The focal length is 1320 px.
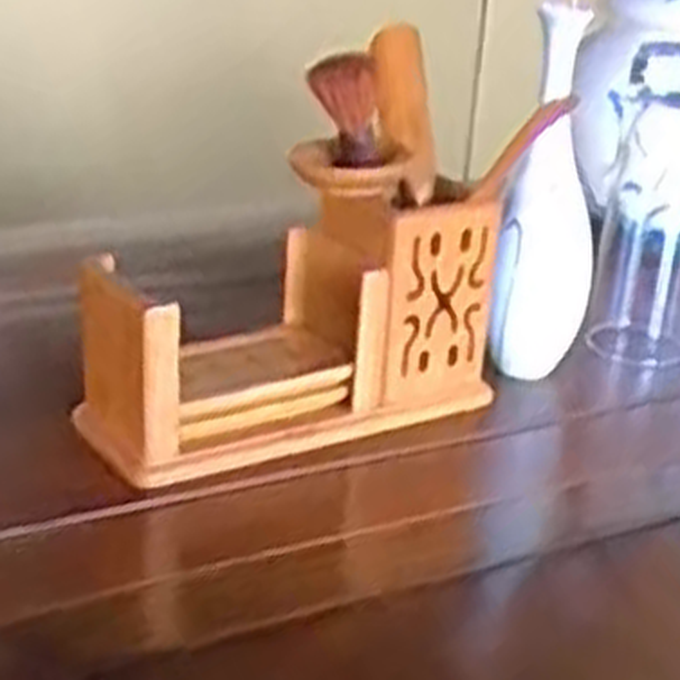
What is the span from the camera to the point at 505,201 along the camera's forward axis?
64.4 centimetres

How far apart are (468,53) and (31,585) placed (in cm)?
146.2

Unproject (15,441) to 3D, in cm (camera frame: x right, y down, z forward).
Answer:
(-15.5, 4.8, 62.9)

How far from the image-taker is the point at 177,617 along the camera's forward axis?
1.672 ft

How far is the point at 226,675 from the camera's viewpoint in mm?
522

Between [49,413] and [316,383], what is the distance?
0.131 meters

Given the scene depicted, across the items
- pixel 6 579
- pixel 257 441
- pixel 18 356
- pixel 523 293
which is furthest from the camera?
pixel 18 356

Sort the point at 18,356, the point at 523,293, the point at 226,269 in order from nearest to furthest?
the point at 523,293, the point at 18,356, the point at 226,269

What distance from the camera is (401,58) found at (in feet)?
2.099

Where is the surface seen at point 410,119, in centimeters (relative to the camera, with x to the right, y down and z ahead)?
(3.4, -10.7, 65.3)

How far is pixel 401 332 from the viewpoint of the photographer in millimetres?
620

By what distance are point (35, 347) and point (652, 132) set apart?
1.287 ft

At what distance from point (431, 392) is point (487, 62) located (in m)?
1.315

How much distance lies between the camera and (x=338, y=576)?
538 mm

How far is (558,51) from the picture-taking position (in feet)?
2.082

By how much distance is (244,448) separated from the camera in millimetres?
598

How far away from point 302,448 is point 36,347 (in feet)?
0.799

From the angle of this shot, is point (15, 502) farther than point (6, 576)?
Yes

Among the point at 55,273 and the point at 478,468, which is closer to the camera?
the point at 478,468

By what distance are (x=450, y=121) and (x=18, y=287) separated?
1.113 metres

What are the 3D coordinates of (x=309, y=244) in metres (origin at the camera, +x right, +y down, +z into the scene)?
(-0.015, -0.046, 0.642)

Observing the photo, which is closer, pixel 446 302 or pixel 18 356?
pixel 446 302

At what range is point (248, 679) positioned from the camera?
52.8 cm
